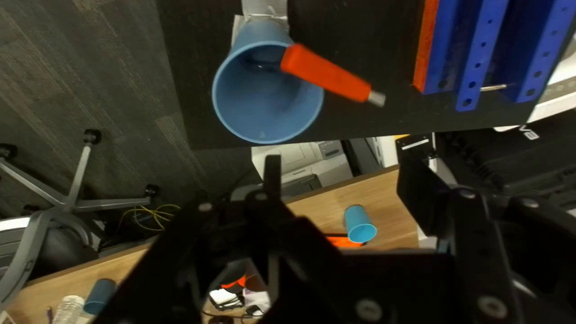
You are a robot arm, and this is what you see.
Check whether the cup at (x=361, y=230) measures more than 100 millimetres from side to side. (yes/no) No
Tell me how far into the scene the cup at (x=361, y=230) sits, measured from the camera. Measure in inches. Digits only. 36.8
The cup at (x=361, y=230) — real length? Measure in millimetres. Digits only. 109
